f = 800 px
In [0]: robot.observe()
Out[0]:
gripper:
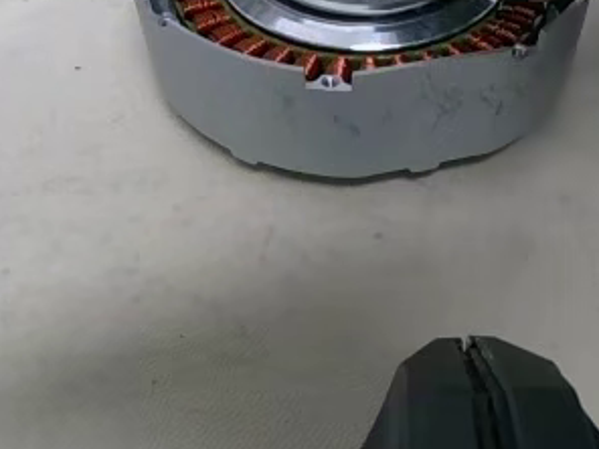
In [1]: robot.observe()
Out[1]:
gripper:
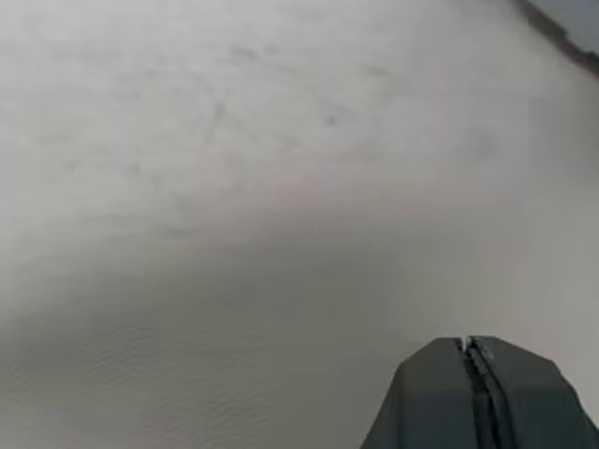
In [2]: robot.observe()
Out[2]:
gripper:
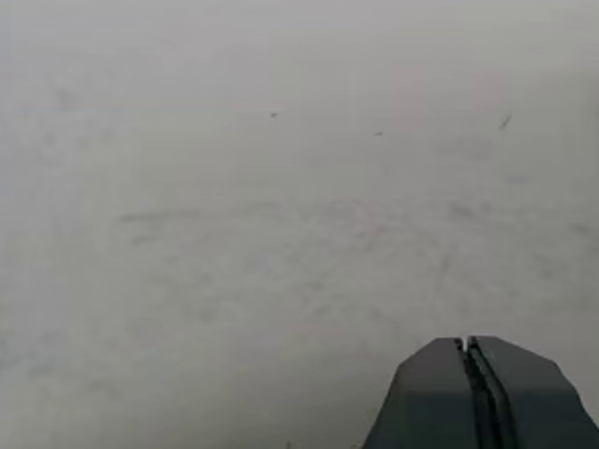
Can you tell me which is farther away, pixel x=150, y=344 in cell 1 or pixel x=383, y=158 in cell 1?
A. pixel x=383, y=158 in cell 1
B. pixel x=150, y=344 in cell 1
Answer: A
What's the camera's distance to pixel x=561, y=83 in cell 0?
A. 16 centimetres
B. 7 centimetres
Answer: A
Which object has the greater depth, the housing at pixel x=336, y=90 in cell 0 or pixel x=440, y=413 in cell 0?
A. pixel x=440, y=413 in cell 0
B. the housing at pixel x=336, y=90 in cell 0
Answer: B
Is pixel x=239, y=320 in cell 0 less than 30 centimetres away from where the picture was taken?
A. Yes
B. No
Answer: A
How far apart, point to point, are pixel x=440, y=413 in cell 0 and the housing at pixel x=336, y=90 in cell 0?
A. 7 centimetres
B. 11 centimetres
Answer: A
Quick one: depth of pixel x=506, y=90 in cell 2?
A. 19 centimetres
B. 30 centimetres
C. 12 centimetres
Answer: A
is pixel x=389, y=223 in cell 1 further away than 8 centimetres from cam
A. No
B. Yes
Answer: B
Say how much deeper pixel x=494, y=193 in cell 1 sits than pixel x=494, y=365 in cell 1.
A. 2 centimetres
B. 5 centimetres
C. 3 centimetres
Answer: B
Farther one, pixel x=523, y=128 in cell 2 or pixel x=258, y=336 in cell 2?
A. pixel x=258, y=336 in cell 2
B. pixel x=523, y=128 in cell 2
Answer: B
